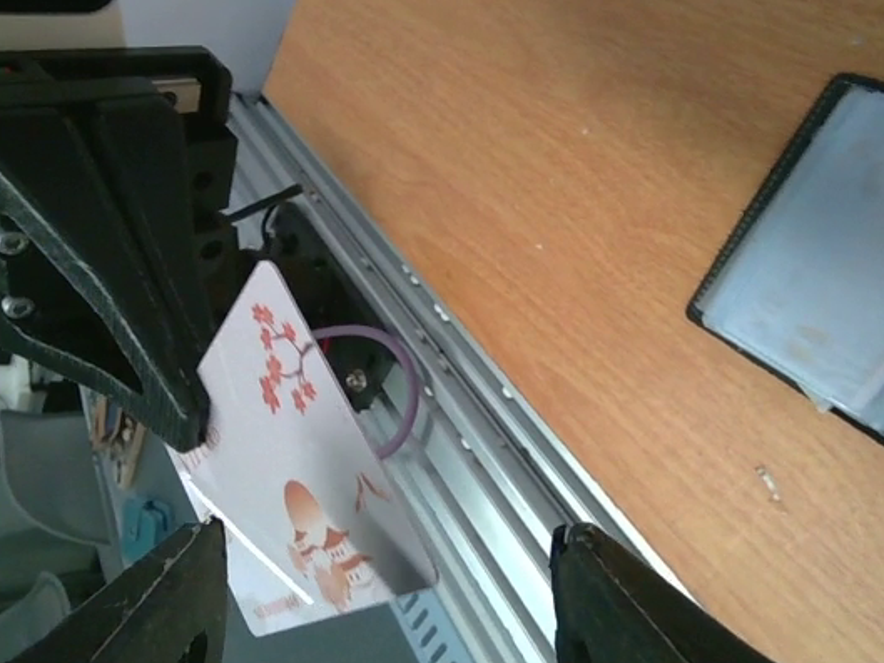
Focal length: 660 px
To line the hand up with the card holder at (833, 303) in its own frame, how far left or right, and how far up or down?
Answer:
right by 154 mm, down by 20 mm
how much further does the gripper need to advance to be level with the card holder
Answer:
136 mm
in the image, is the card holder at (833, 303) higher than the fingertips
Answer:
yes
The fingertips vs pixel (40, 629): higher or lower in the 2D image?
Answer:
higher
